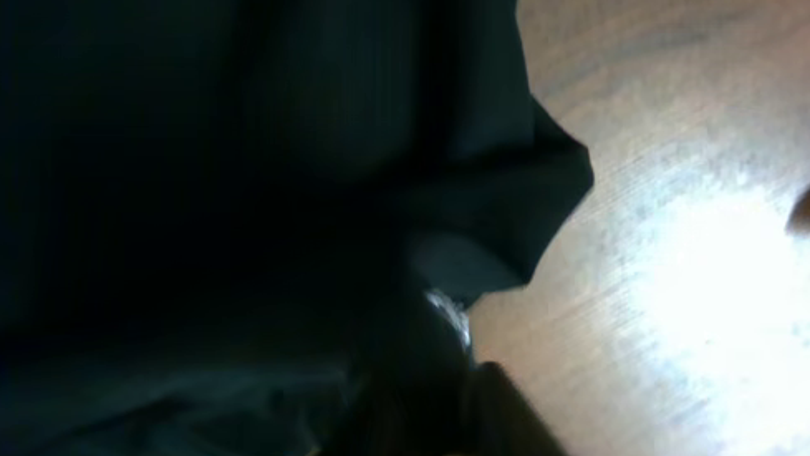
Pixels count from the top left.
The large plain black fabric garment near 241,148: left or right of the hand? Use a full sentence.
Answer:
To grasp the large plain black fabric garment near 241,148, the jaws have to slide left.
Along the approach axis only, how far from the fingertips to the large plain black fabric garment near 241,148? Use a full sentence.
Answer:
The forward offset of the large plain black fabric garment near 241,148 from the gripper's fingertips along the gripper's pointing direction is 0.108m.
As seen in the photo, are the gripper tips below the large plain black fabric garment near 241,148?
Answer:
Yes.
